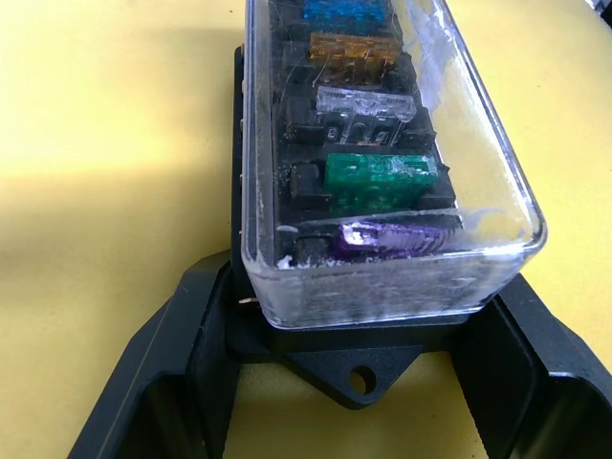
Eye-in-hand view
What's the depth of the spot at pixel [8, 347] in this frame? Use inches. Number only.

3.2

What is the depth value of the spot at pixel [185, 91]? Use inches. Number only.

5.1

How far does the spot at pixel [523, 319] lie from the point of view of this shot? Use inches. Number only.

2.5

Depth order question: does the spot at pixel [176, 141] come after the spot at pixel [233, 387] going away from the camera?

Yep

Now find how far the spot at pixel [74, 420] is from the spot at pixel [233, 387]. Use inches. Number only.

1.3

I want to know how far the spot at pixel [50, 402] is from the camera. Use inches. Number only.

3.0

